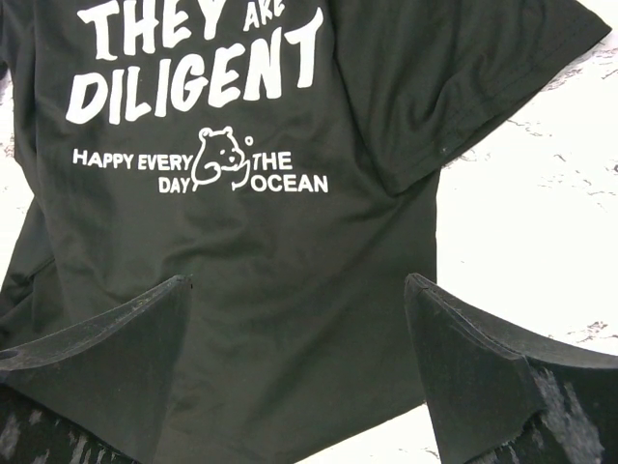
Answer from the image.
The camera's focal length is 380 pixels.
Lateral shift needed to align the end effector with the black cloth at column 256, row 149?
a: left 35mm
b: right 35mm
a
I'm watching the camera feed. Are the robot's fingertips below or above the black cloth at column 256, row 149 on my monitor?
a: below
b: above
a
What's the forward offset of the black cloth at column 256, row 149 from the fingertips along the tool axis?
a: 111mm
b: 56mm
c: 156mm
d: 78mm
c
